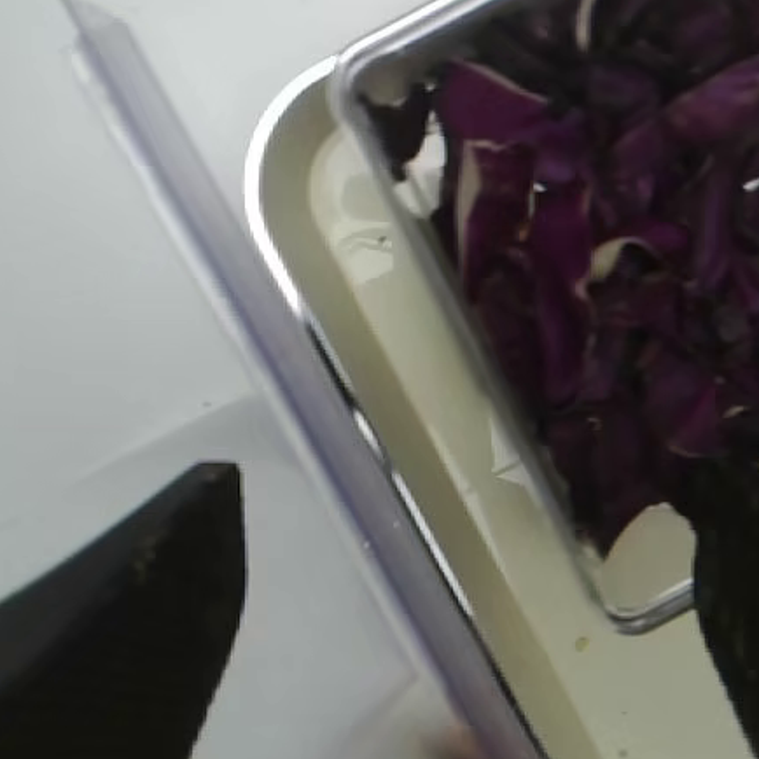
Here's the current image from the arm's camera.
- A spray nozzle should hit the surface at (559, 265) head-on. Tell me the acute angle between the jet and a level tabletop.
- approximately 59 deg
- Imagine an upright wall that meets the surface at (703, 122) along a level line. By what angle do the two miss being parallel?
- approximately 68 deg
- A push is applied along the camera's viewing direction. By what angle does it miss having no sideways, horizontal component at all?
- approximately 12 deg
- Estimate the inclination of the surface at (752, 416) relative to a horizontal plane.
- approximately 7 deg
